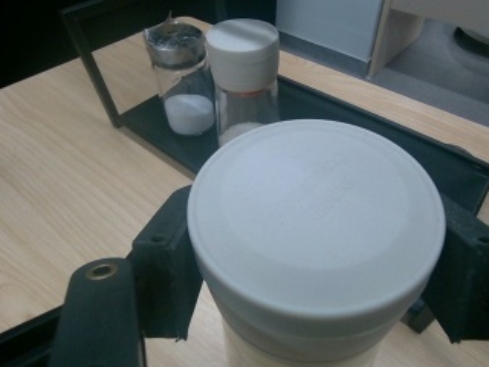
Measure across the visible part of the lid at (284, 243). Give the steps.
Actual size ~ 5.3 cm
Opposite edges: (191, 243), (443, 243)
Size in pixels = 443 - 191 = 252 px
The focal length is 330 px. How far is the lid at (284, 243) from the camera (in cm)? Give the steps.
Depth = focal length * actual size / size in pixels = 330 * 5.3 / 252 = 6.9 cm
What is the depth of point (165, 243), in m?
0.07
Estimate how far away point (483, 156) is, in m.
0.40
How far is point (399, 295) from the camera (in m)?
0.06
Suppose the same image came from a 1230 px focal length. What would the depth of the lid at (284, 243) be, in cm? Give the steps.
Depth = focal length * actual size / size in pixels = 1230 * 5.3 / 252 = 25.9 cm
